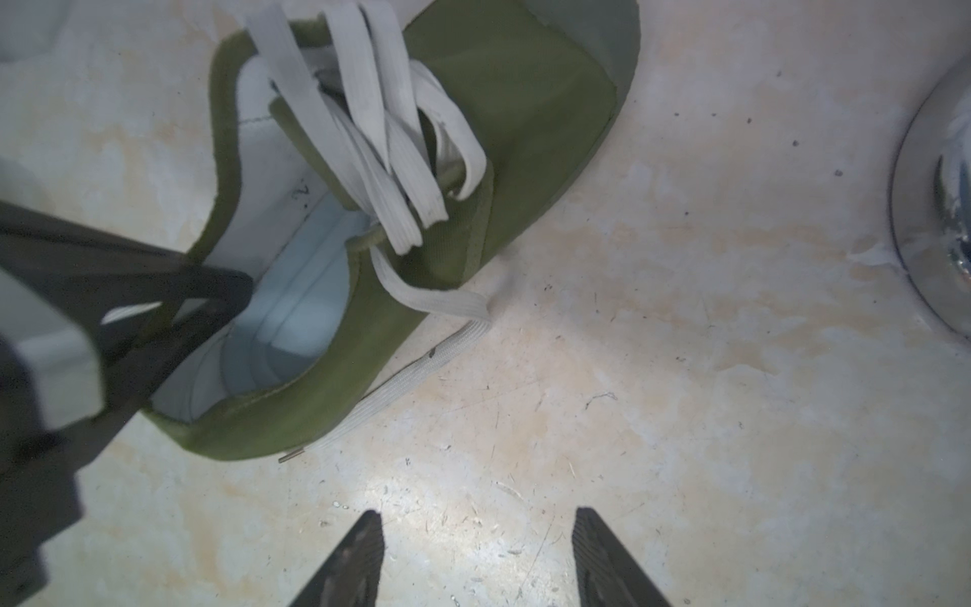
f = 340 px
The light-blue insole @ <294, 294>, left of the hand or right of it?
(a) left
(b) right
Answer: a
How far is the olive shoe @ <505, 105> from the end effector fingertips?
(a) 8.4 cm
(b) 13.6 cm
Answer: b
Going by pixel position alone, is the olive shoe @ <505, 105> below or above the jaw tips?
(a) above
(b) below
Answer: a
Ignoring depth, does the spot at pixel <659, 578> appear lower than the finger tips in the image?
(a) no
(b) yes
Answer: b
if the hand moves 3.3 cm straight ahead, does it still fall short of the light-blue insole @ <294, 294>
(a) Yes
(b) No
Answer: a
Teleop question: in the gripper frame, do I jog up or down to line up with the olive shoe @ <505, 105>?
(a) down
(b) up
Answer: b
